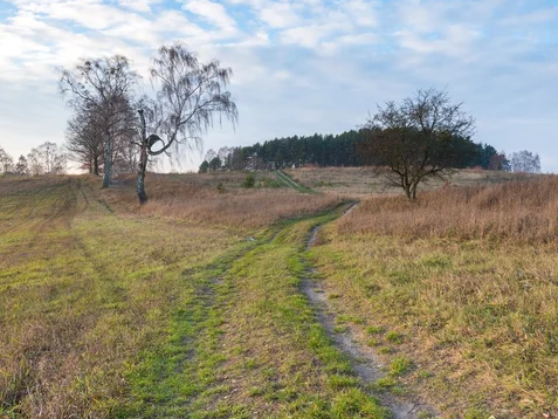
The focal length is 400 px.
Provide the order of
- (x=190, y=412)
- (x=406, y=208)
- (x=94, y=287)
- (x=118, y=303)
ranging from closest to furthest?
(x=190, y=412), (x=118, y=303), (x=94, y=287), (x=406, y=208)

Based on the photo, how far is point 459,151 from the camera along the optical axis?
20.2m

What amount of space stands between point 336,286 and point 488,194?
1049 centimetres

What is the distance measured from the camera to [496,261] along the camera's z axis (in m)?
7.63

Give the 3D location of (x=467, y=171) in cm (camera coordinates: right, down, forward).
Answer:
(3293, -665, 6902)

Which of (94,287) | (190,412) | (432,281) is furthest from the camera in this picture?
(94,287)

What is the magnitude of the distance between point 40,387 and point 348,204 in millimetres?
26618

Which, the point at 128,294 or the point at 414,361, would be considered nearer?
the point at 414,361

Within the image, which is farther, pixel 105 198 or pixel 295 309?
pixel 105 198

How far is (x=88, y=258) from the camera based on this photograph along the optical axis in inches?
547

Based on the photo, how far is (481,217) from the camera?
11305mm

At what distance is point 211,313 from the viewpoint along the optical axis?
7594 millimetres

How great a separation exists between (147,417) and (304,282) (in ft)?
17.5

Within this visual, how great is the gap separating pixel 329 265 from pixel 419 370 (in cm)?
580

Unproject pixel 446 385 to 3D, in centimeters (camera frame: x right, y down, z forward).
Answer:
(178, 187, 426)

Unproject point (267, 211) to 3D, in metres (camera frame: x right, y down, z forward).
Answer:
(-0.66, 0.09, 22.60)

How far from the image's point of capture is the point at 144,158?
102ft

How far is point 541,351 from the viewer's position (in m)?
4.30

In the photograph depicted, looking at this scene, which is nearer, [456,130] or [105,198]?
[456,130]

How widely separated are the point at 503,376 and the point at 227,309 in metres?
4.89

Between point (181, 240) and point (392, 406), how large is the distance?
1287 cm

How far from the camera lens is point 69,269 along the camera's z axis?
12.2m

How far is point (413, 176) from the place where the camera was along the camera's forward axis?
21.1m
